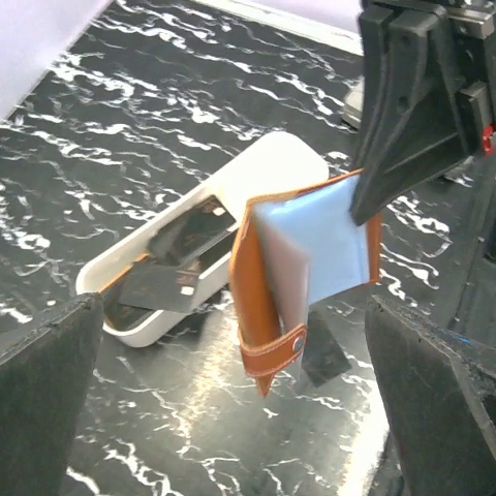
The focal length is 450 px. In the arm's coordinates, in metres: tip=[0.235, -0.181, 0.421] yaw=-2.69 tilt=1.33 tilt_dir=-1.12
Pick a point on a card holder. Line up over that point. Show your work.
Card holder: pixel (305, 255)
Spot straight below the gripper: (231, 423)
Offset right in the picture ≈ 0.040 m
Offset up in the picture ≈ 0.055 m
Picture right, in the arm's axes = (cos(yaw), sin(yaw)) = (cos(-2.69), sin(-2.69)) = (-0.900, -0.436)
Picture up, in the arm's axes = (-sin(yaw), cos(yaw)) = (0.436, -0.900)
Move = offset right * picture right + offset up * picture up = 0.040 * (-0.900, -0.436) + 0.055 * (0.436, -0.900) = (-0.012, -0.067) m
Goal = tip + move = (0.235, -0.181) + (-0.012, -0.067) = (0.223, -0.248) m
Distance to move = sqrt((-0.012)^2 + (-0.067)^2) = 0.068 m
Lined up before moving (within 0.02 m)? 0.068 >= 0.02, so no
